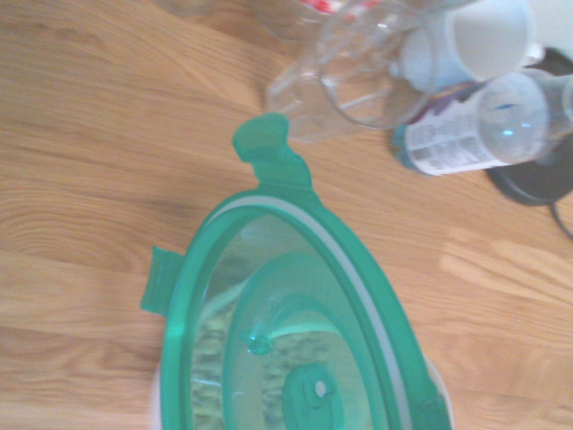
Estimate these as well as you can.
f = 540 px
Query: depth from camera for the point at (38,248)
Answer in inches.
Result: Roughly 15.7 inches from the viewpoint.
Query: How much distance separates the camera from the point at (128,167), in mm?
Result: It's 421 millimetres away.
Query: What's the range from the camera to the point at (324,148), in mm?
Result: Roughly 476 millimetres.
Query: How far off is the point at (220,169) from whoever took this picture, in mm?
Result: Maybe 446 millimetres.
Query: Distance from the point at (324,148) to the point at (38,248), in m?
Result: Somewhere around 0.242 metres.
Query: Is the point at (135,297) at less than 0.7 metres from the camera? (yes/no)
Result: yes
